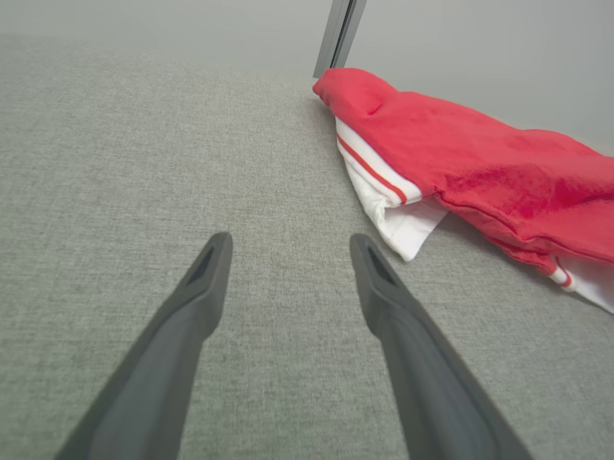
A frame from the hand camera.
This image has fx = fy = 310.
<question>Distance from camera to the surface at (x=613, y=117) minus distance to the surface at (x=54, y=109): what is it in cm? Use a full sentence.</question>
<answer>Measured from the camera, the surface at (x=613, y=117) sits behind the surface at (x=54, y=109) by 58.6 cm.</answer>
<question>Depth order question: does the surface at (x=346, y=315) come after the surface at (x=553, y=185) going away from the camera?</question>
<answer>No.</answer>
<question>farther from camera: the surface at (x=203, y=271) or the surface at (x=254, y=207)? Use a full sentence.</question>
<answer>Given the surface at (x=203, y=271) and the surface at (x=254, y=207), the farther one from the lens is the surface at (x=254, y=207).</answer>
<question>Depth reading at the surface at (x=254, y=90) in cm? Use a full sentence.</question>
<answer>The scene depth at the surface at (x=254, y=90) is 29.0 cm.</answer>
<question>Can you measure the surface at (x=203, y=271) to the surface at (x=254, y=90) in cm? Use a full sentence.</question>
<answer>Measured point to point, the surface at (x=203, y=271) and the surface at (x=254, y=90) are 24.9 cm apart.</answer>
